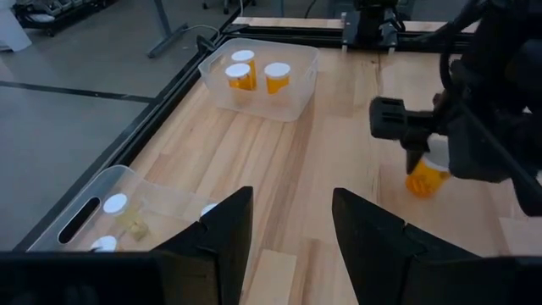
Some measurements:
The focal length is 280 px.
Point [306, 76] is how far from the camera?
45 centimeters
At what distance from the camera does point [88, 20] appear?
350 centimeters
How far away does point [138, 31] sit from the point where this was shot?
313 centimeters
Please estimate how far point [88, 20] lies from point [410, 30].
418 centimeters
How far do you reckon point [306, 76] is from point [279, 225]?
25 centimeters
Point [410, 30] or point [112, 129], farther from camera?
point [112, 129]
